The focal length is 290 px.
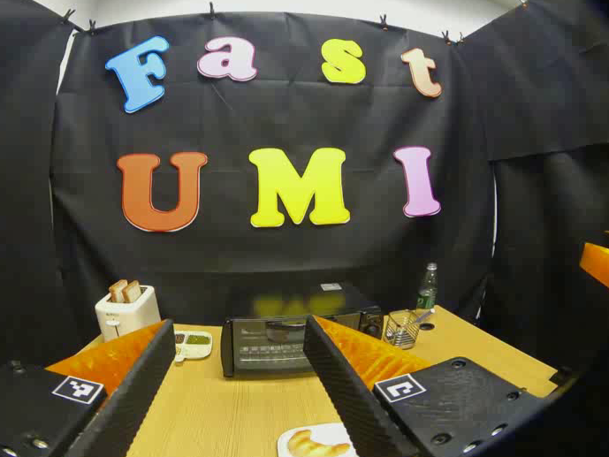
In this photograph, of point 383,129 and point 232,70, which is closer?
point 232,70

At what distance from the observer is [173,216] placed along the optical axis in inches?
32.66

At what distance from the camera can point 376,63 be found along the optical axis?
968mm

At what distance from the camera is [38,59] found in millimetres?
446

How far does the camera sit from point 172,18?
737 mm

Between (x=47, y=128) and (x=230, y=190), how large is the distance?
694mm

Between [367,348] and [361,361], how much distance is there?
0.48 inches

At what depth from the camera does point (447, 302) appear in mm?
1021

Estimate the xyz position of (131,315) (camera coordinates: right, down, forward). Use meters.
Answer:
(-0.378, 0.239, 0.528)

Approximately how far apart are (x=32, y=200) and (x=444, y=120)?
151.5 centimetres

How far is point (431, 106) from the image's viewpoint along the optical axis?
0.976m

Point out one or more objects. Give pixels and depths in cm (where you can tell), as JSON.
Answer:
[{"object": "wire basket", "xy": [404, 329]}, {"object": "small white dish", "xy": [194, 342], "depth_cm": 66.0}, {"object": "green bottle", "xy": [428, 288], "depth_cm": 77.3}, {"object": "white toaster", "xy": [127, 311], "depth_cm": 52.4}, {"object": "electric oven", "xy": [291, 336], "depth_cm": 52.4}, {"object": "small white plate", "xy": [291, 455]}]

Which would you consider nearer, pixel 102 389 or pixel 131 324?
pixel 102 389

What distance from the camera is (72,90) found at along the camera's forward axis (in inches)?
24.70

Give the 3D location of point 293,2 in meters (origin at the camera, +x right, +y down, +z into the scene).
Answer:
(0.030, -1.125, 0.872)

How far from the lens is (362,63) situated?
0.954 metres

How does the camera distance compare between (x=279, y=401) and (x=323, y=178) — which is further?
(x=323, y=178)

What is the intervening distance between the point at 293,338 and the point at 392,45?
4.274 feet
